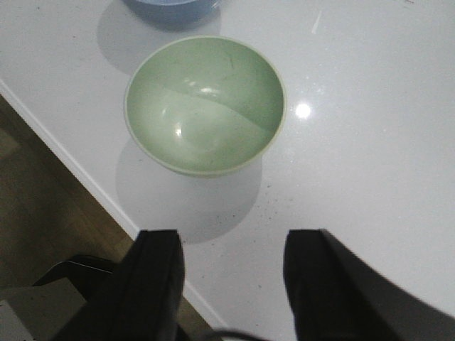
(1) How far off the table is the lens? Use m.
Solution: 0.310 m
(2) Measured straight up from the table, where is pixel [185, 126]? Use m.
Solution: 0.019 m
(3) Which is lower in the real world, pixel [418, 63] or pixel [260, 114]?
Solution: pixel [418, 63]
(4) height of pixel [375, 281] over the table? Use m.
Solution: 0.225 m
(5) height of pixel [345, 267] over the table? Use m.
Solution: 0.220 m
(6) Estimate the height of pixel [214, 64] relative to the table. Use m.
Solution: 0.042 m
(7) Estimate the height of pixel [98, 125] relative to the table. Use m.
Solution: 0.000 m
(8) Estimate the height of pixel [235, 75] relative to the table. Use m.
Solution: 0.039 m
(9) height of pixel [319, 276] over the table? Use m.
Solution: 0.217 m
